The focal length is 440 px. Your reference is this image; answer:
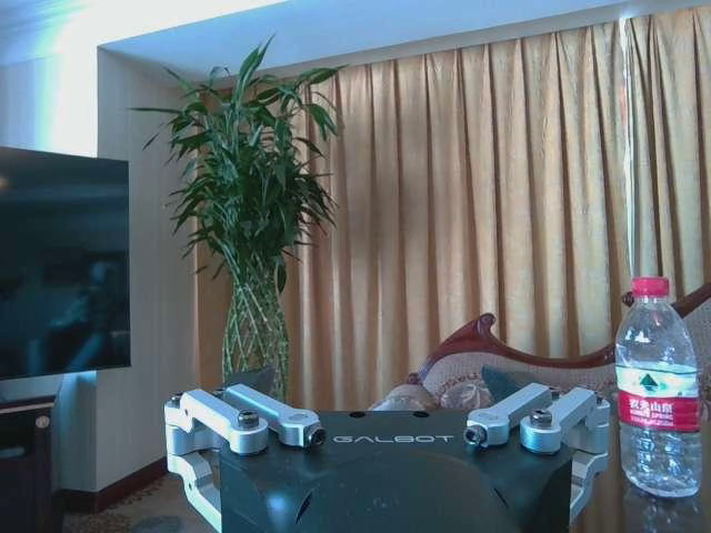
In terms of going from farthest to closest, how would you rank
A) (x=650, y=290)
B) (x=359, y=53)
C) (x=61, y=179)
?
(x=359, y=53), (x=61, y=179), (x=650, y=290)

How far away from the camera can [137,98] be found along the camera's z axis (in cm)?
237.2

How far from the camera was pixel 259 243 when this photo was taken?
6.283 ft

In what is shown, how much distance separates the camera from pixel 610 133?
218.3 centimetres

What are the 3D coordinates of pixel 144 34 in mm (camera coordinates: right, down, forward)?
(-1007, -1126, 2064)

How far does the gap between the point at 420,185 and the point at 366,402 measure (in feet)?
4.13

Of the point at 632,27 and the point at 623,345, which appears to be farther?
the point at 632,27

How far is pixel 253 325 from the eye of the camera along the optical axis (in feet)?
6.24

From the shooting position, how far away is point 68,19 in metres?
2.19

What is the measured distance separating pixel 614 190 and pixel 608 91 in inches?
19.82

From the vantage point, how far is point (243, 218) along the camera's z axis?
73.61 inches

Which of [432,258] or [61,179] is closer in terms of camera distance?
[61,179]

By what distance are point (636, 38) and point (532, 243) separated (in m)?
1.14

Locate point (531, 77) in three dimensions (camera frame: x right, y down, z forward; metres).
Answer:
(0.927, -1.035, 2.312)

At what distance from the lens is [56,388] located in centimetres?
201.9

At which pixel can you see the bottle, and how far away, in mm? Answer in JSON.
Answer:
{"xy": [659, 388], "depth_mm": 414}

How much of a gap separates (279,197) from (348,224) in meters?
0.73

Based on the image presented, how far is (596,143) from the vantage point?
2190 mm
